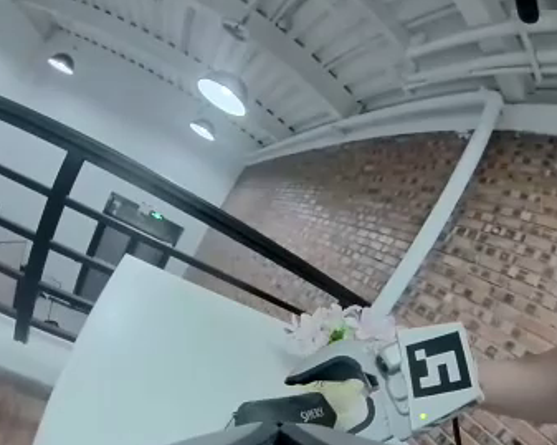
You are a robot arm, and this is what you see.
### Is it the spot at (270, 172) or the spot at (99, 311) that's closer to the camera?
The spot at (99, 311)

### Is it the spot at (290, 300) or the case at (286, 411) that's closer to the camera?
The case at (286, 411)

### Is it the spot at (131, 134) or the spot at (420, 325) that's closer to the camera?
The spot at (420, 325)

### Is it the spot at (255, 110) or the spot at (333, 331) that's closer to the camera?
The spot at (333, 331)

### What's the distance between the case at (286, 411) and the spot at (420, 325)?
1.14 m

